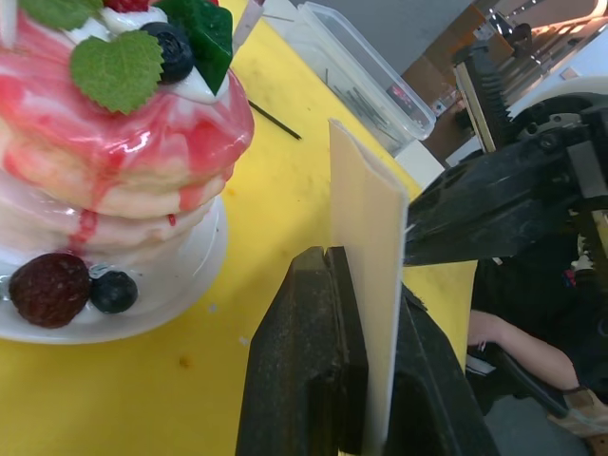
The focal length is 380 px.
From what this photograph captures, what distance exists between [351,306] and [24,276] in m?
0.083

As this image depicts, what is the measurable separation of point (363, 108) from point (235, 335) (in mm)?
358

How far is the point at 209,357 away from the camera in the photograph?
13.2 cm

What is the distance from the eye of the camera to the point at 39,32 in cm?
8.0

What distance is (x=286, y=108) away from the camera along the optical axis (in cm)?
30.6

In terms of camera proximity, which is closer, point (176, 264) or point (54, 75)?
point (54, 75)

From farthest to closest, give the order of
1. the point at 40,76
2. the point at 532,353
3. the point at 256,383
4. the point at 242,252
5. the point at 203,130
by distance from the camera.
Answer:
1. the point at 532,353
2. the point at 242,252
3. the point at 203,130
4. the point at 40,76
5. the point at 256,383

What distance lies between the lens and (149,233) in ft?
0.366

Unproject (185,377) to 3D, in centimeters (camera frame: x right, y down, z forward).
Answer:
(-3.9, 5.1, 12.2)

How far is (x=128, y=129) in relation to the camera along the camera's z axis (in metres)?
0.084

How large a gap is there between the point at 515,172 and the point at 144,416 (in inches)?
5.12

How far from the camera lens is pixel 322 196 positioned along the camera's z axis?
254 millimetres

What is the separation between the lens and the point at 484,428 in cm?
5.4

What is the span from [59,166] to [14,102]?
15mm

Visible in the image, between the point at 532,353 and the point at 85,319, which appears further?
the point at 532,353

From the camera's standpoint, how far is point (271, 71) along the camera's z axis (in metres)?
0.337

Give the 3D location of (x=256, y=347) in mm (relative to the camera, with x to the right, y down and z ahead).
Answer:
(-8, 21, 62)

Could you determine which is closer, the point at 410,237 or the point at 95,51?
the point at 95,51

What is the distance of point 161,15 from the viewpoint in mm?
93

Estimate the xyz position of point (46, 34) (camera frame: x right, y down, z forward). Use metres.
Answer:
(-0.055, -0.040, 0.080)

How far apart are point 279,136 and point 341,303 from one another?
21.7 cm

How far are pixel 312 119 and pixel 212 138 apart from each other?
0.234 m

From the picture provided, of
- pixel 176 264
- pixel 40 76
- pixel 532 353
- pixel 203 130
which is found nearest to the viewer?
pixel 40 76
